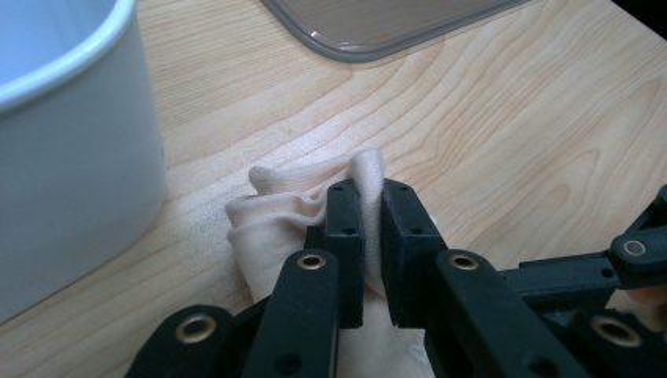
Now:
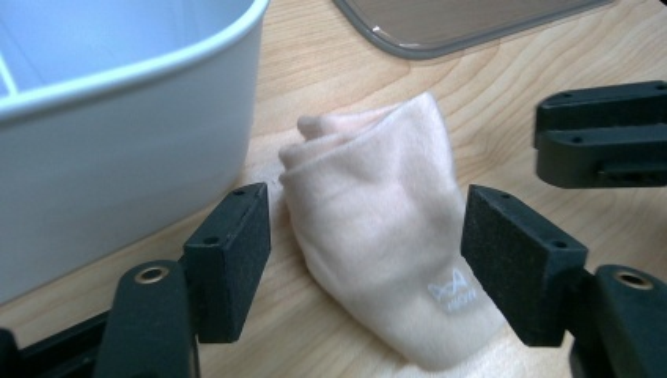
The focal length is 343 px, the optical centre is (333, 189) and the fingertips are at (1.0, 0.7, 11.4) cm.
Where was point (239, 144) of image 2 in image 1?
[149, 180]
